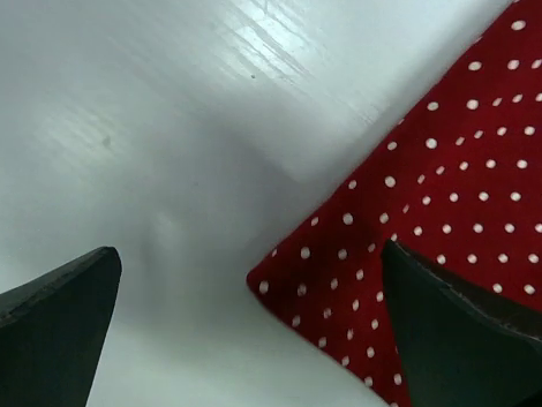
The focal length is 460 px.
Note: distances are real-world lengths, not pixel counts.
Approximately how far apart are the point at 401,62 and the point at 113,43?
0.099m

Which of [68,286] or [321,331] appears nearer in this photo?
[68,286]

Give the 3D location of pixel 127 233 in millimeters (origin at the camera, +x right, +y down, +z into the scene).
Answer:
(-52, 11, 165)

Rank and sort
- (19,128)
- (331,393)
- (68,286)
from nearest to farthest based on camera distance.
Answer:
(68,286) → (19,128) → (331,393)

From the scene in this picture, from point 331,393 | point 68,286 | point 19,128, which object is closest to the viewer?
point 68,286

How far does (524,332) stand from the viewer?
7.6 cm

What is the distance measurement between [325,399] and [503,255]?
0.090 metres

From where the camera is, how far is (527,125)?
0.528 ft

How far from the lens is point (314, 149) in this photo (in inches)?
6.45

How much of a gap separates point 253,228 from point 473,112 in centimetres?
8.9

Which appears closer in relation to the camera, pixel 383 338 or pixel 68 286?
pixel 68 286

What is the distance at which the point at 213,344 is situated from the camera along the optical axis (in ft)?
0.581

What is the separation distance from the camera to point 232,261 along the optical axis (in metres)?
0.170

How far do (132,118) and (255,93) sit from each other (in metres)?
0.044

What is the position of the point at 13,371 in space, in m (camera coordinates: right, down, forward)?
(-0.049, 0.032, 0.087)

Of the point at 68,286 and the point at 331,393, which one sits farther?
the point at 331,393

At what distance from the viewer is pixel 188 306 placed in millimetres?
173

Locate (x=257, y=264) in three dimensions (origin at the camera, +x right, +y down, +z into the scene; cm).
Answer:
(-0.5, 2.3, 17.1)

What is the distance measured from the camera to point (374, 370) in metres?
0.182

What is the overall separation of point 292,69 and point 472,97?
0.210ft

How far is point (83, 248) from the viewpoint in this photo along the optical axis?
0.166 meters

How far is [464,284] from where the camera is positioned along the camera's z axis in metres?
0.105
